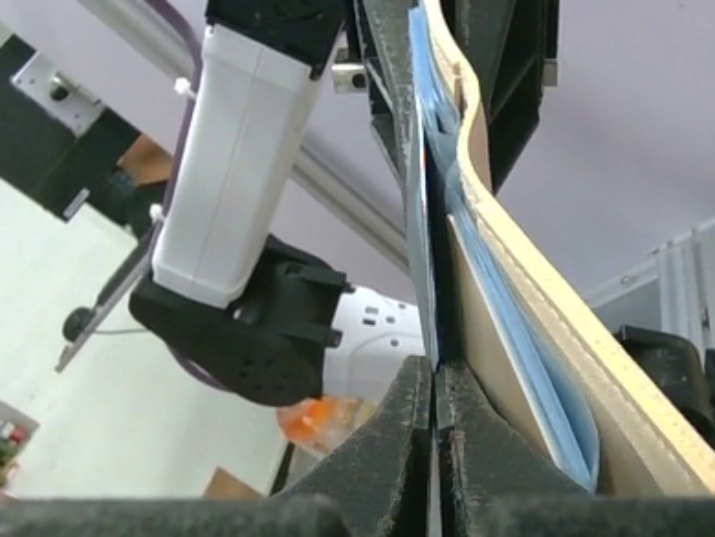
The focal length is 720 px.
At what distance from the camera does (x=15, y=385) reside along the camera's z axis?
8.573ft

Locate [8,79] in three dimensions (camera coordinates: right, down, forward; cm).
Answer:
(-51.1, -27.8, 112.4)

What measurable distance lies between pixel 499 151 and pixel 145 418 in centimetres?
280.3

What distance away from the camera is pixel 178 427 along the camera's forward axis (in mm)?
2897

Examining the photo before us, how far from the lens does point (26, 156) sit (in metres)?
1.151

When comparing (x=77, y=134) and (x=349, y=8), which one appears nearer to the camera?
(x=349, y=8)

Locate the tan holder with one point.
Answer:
(574, 389)

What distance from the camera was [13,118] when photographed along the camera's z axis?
113.6cm

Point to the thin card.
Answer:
(429, 295)

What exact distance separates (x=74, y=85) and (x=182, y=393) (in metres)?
1.998

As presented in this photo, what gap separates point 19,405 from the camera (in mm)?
2594

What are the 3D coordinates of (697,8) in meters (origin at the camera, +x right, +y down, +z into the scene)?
(0.278, -0.214, 0.564)

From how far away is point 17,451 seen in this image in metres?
2.548

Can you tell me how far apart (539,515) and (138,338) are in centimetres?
304.3

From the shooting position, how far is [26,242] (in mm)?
2850

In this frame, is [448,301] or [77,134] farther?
[77,134]

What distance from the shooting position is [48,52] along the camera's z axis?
1.034 m

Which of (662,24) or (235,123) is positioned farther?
(662,24)

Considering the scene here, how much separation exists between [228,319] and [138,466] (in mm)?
2499
